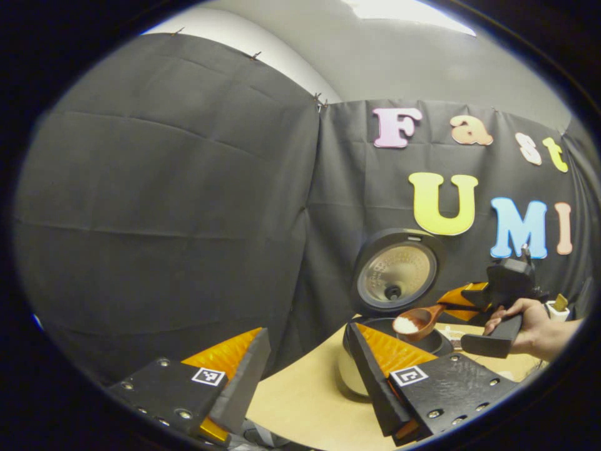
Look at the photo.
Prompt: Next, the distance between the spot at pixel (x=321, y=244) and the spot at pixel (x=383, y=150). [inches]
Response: Best guess: 28.1 inches.

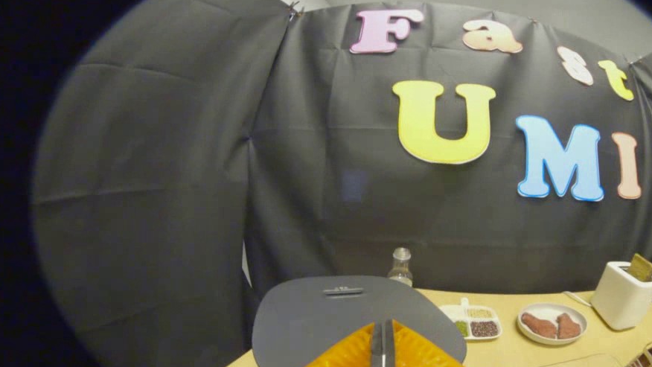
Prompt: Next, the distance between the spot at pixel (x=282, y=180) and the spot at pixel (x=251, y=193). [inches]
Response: Best guess: 6.1 inches.

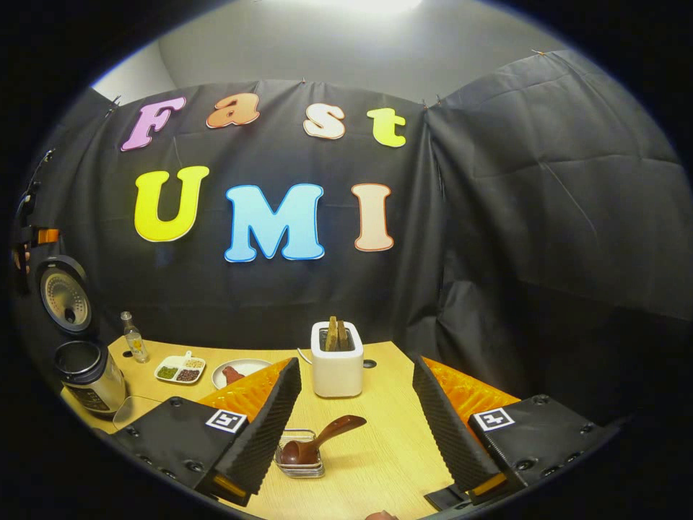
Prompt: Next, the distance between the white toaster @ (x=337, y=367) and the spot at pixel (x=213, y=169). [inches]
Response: Best guess: 33.2 inches.

